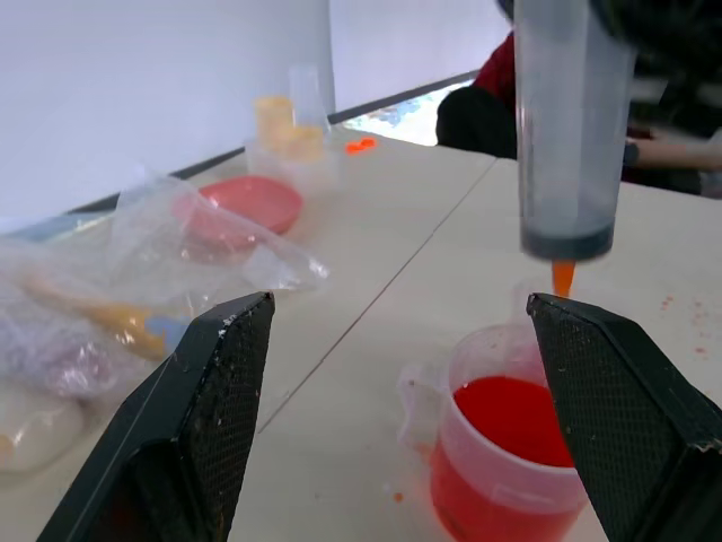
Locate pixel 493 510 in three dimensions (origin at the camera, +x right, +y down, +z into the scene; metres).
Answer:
(0.063, 0.114, 0.212)

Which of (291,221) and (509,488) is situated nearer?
(509,488)

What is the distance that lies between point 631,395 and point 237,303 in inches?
2.78

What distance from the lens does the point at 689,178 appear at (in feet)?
3.129

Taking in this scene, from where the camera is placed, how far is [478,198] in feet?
1.994

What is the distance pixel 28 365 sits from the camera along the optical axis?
265 millimetres

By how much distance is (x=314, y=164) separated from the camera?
571 millimetres

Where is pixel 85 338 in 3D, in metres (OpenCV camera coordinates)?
(-0.185, 0.043, 0.294)

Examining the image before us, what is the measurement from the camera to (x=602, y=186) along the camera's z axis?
0.590 feet

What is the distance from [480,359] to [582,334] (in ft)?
0.599

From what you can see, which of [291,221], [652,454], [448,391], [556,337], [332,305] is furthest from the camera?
[291,221]

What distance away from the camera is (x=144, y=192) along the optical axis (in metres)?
0.448

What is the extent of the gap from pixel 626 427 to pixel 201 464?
0.208ft

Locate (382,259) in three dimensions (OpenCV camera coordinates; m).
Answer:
(0.023, -0.016, 0.479)

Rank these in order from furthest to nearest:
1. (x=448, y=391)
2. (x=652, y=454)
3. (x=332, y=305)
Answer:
(x=332, y=305) → (x=448, y=391) → (x=652, y=454)

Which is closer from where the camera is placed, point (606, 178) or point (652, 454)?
point (652, 454)

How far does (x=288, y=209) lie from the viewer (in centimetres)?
51.9

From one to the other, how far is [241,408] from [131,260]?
373mm

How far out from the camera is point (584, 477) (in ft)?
0.260

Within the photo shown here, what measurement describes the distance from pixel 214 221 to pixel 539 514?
1.200 feet

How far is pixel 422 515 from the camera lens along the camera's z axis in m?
0.261

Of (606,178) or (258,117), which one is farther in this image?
(258,117)

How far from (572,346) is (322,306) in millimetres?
338
